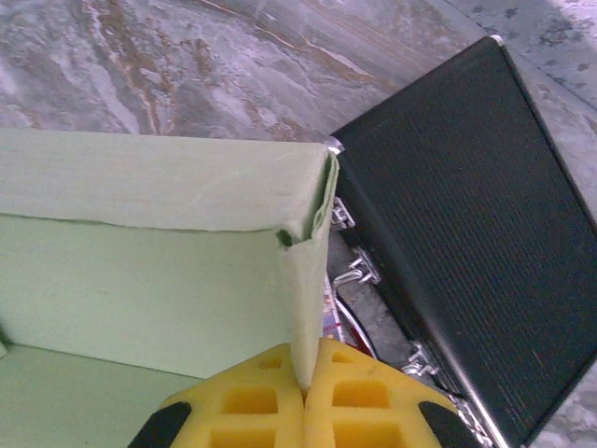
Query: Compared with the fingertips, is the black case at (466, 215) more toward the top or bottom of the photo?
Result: Top.
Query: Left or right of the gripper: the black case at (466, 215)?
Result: Right.
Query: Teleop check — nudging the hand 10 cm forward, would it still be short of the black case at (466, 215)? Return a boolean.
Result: True
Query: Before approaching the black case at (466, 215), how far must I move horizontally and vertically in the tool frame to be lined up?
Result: 13.1 cm to the right, 4.3 cm down.
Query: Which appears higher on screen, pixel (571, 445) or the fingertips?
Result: The fingertips.
